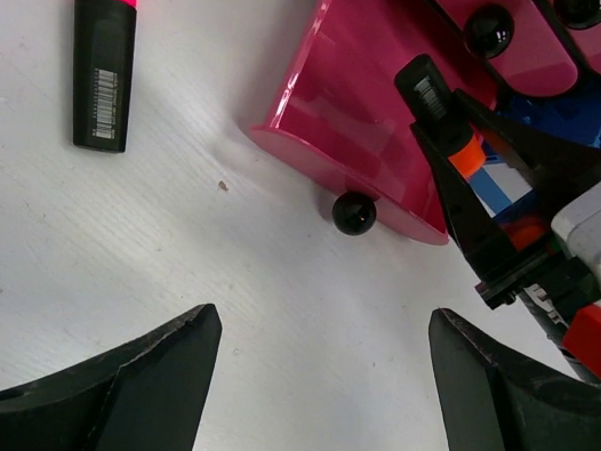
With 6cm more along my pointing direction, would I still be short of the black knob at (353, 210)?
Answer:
Yes
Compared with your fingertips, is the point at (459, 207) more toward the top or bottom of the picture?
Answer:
Top
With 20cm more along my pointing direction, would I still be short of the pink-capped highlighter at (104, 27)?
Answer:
No
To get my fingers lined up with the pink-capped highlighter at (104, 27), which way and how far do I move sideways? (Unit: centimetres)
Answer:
10.9 left
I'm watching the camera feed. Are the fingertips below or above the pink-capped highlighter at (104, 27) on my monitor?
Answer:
Below
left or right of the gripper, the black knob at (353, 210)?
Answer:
right
